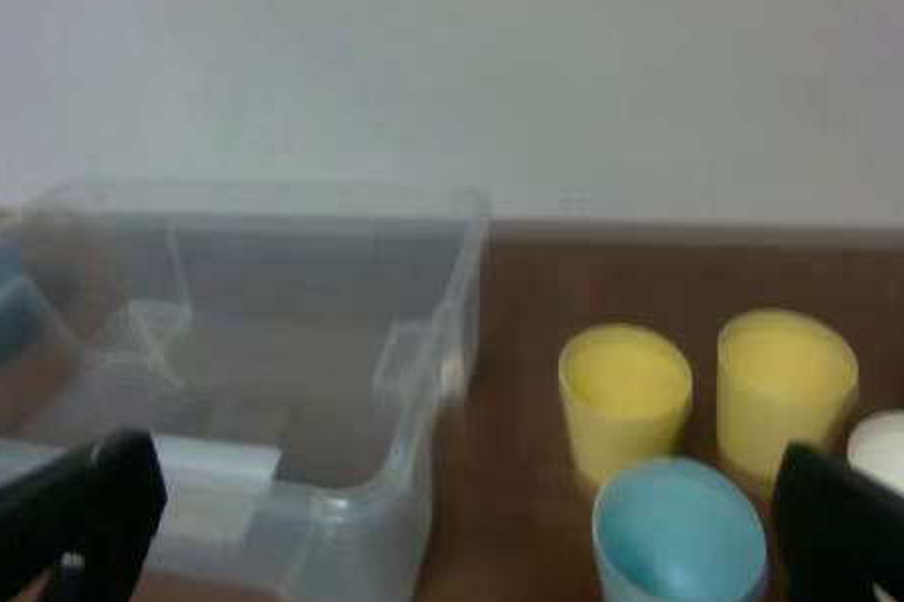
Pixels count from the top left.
Operator: lateral offset of the yellow cup seen at <786, 358> from the end effector's fingertips. Tell me briefly.
Robot: Probably 0.204 m to the right.
Operator: At what distance from the camera does the yellow cup seen at <786, 358> appear? Tell me briefly.
Robot: Depth: 0.399 m.
